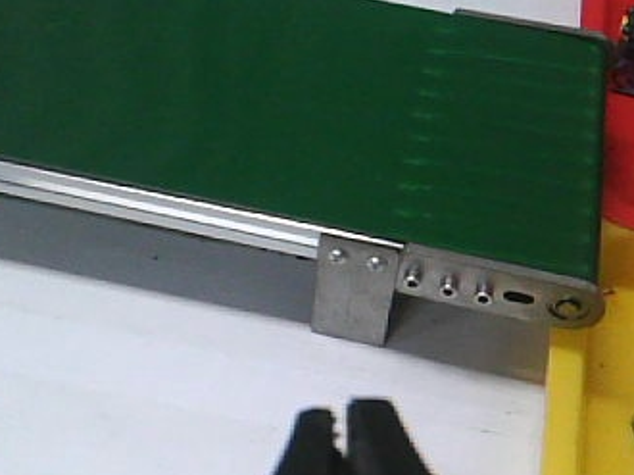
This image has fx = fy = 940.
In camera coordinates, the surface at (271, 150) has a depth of 0.396 m.
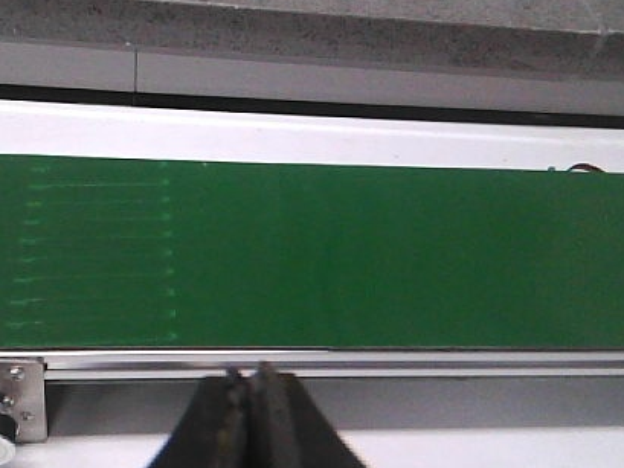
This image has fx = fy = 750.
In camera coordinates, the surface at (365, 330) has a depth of 0.380 m.
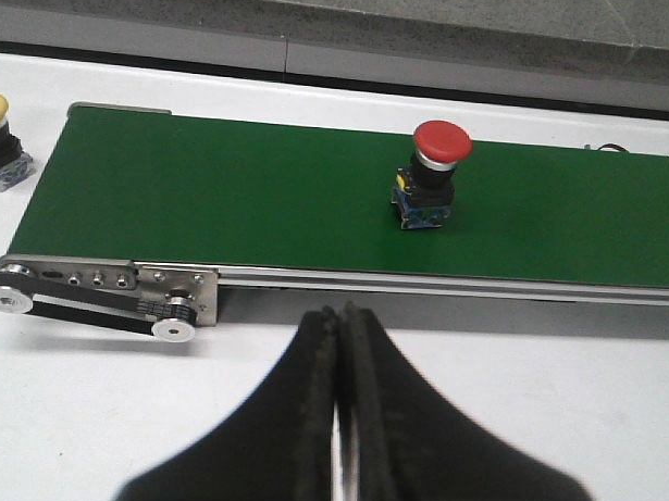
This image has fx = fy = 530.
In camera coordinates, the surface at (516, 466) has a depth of 0.064 m.
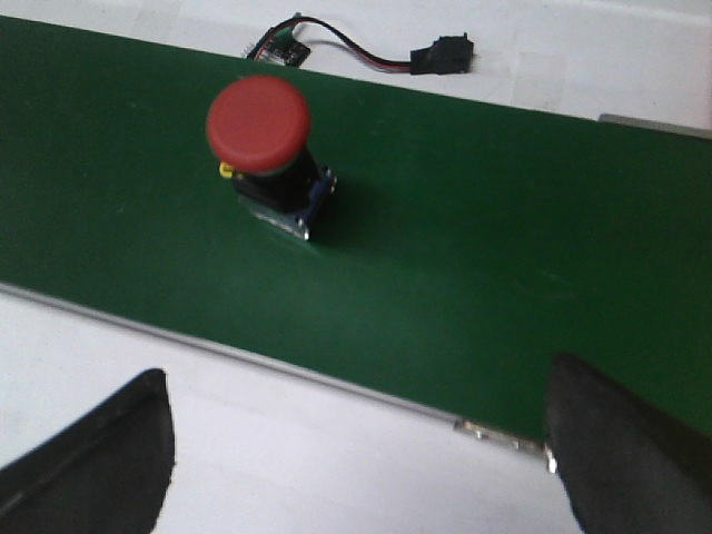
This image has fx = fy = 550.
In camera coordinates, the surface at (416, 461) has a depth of 0.291 m.
